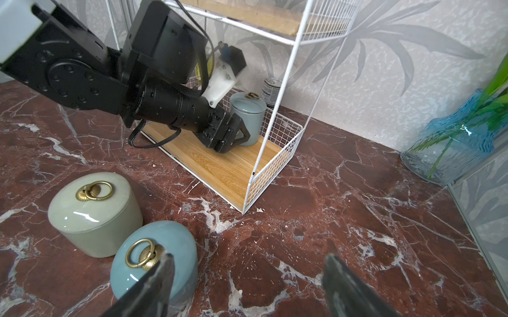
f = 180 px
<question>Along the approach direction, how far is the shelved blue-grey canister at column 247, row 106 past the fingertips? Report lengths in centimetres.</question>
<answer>About 31.1 centimetres</answer>
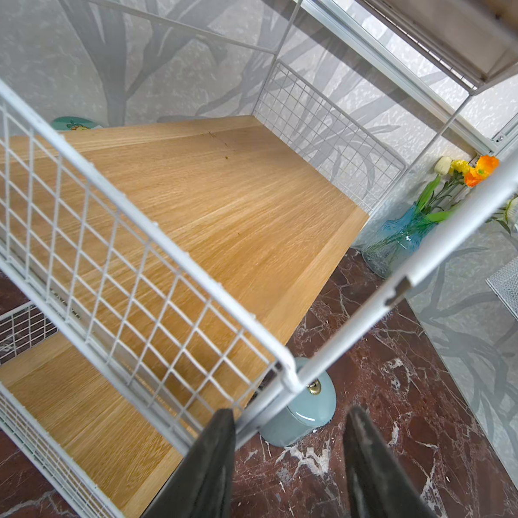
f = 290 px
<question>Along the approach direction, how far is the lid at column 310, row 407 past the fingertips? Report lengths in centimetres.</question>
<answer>About 16.7 centimetres</answer>
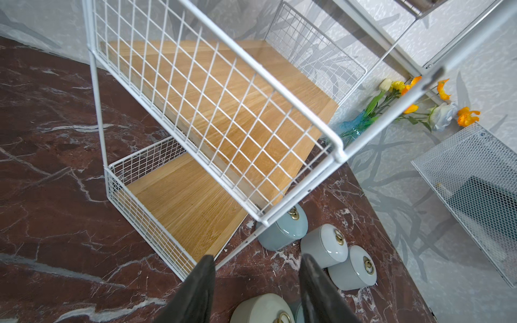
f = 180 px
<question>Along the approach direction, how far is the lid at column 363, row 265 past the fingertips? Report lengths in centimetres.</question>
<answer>About 18.4 centimetres</answer>
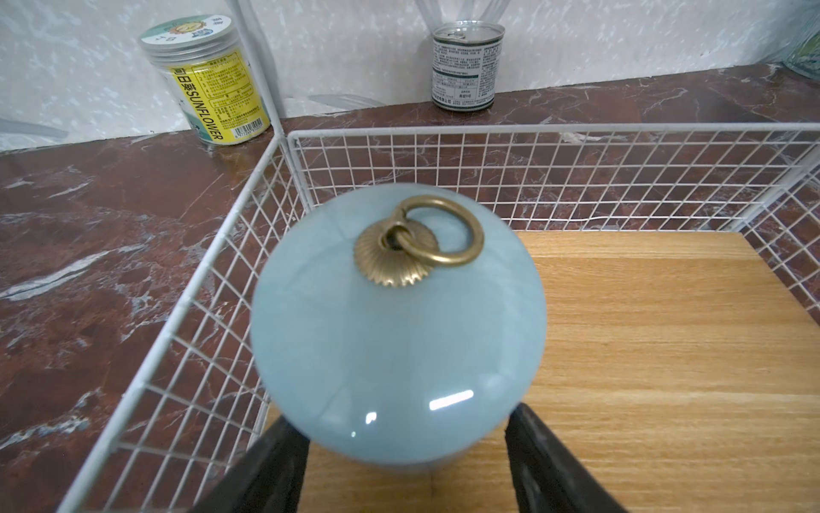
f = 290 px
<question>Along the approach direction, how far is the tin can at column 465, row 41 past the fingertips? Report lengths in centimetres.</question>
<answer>About 27.4 centimetres</answer>
